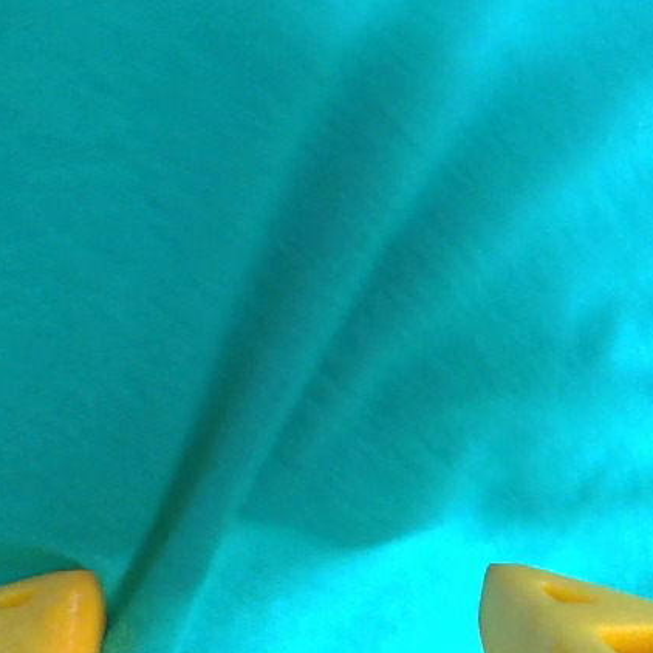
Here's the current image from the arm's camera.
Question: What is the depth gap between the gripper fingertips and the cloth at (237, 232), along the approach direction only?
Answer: 11 mm

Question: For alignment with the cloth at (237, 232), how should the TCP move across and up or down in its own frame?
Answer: 6 mm left, then 54 mm up

